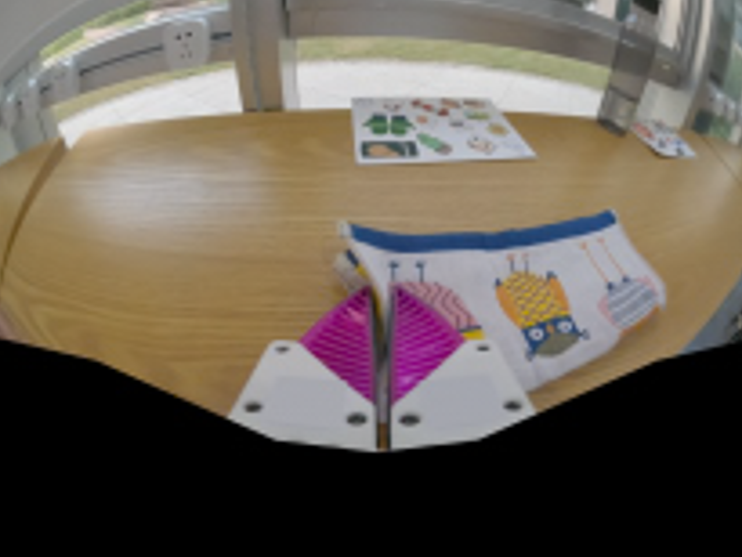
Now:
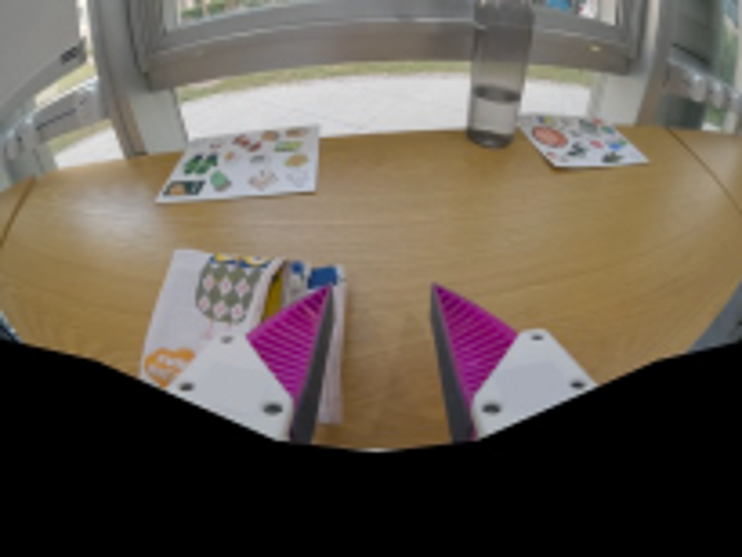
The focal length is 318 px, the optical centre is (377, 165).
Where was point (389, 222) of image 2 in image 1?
[600, 184]
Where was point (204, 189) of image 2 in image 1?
[421, 151]
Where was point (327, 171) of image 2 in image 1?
[531, 142]
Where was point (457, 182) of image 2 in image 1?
[617, 158]
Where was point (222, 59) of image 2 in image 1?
[397, 17]
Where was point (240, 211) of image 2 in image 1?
[484, 174]
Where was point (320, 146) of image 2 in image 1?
[506, 118]
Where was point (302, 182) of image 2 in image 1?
[521, 149]
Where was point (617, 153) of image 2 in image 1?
[681, 148]
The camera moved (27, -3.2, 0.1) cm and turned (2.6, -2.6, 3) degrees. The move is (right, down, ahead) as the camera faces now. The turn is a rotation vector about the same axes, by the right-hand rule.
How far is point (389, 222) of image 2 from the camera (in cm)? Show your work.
Same point in image 1: (600, 184)
Lens distortion: too large to triangulate
Depth by eye ≈ 29.4 cm
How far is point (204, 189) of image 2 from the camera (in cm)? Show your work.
Same point in image 1: (421, 151)
Lens distortion: too large to triangulate
Depth by eye ≈ 33.9 cm
